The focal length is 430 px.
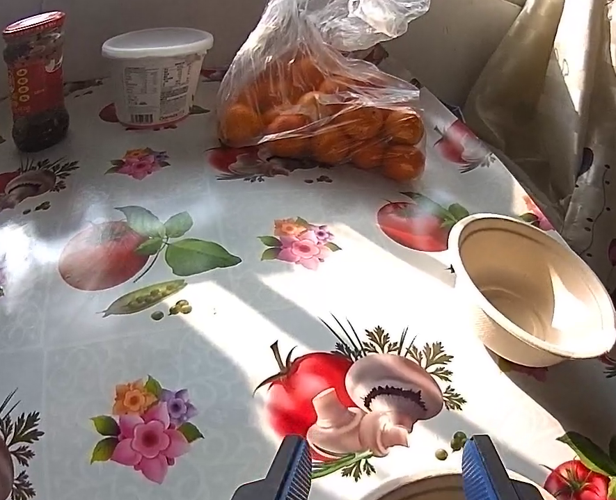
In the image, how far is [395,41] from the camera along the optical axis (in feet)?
1.951

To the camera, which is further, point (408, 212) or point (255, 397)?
point (408, 212)

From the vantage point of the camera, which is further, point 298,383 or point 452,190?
point 452,190

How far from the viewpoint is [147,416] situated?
19.7 centimetres

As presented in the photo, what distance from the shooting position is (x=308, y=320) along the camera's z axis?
25.9 centimetres

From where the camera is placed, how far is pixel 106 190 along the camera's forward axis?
0.332 meters

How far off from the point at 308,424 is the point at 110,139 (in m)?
0.348

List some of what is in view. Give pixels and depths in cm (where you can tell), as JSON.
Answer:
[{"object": "red-lidded jar", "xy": [38, 81]}, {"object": "curtain", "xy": [609, 81], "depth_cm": 43.9}, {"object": "single beige bowl", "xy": [532, 296], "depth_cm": 29.5}, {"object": "white tub", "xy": [156, 74], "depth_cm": 37.8}]

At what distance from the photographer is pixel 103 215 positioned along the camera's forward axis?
0.307m

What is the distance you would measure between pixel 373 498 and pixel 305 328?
136 mm

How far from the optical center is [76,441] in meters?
0.179

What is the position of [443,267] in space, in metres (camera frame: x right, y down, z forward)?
(0.103, 0.012, 0.318)

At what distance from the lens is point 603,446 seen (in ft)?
0.693

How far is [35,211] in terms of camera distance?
0.303 m

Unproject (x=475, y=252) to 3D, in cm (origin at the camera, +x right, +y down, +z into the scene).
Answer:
(11.7, -0.1, 28.6)

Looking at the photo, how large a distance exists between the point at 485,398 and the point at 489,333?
4.1 cm

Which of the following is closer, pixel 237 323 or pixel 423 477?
pixel 423 477

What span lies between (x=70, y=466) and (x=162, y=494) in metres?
0.052
